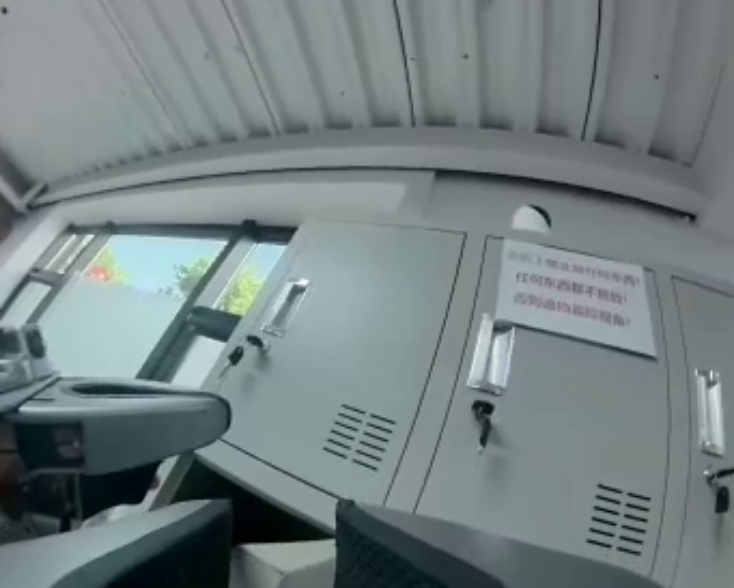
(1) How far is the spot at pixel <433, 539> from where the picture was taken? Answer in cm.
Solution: About 7 centimetres.
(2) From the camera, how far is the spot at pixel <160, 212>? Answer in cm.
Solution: I'd estimate 199 centimetres.
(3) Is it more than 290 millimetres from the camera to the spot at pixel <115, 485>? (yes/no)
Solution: No
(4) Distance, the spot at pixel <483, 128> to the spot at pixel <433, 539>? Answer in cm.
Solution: About 158 centimetres.
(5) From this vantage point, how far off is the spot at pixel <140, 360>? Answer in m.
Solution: The spot at pixel <140, 360> sits about 1.36 metres away.
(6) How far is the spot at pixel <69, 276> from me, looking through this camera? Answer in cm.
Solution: Close to 197 centimetres.
